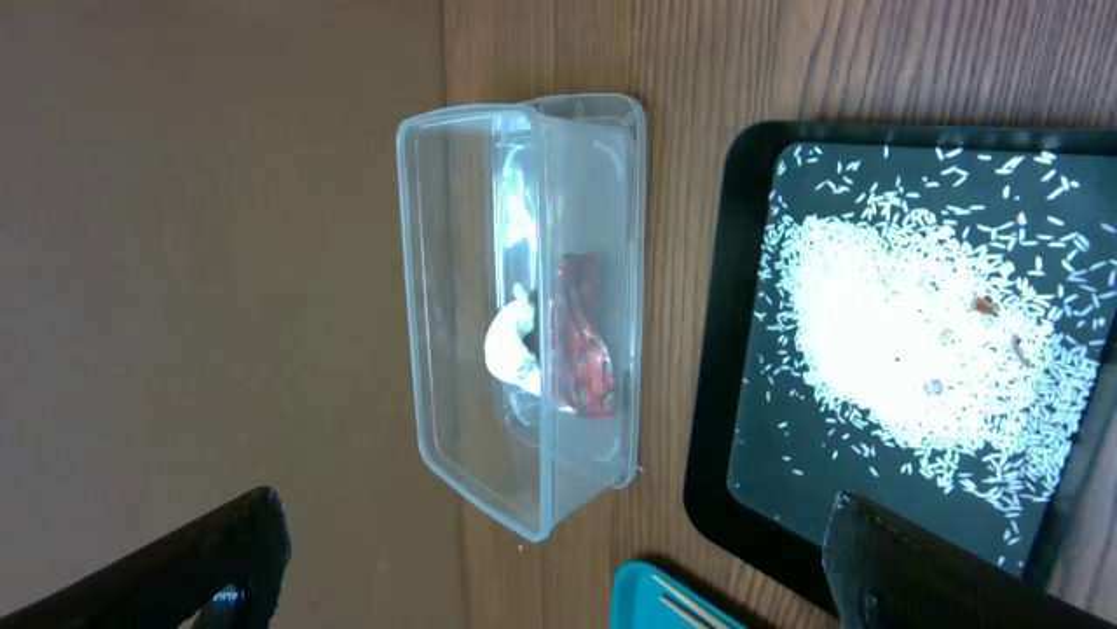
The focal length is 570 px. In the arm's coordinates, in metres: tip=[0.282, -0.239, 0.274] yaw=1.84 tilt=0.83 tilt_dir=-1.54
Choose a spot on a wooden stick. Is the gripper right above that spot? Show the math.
Wooden stick: at (665, 600)
Spot straight below the gripper: (966, 286)
Offset right in the picture ~ -0.167 m
Offset up in the picture ~ -0.298 m
Picture right, in the arm's axes = (cos(yaw), sin(yaw)) = (cos(1.84), sin(1.84)) = (-0.266, 0.964)
Picture up, in the arm's axes = (-sin(yaw), cos(yaw)) = (-0.964, -0.266)
Move = offset right * picture right + offset up * picture up = -0.167 * (-0.266, 0.964) + (-0.298) * (-0.964, -0.266) = (0.332, -0.082) m
Target = tip + move = (0.282, -0.239) + (0.332, -0.082) = (0.614, -0.321) m
Distance to move = sqrt(0.332**2 + (-0.082)**2) = 0.342 m
Lined up (within 0.02 m)? 0.342 >= 0.02, so no
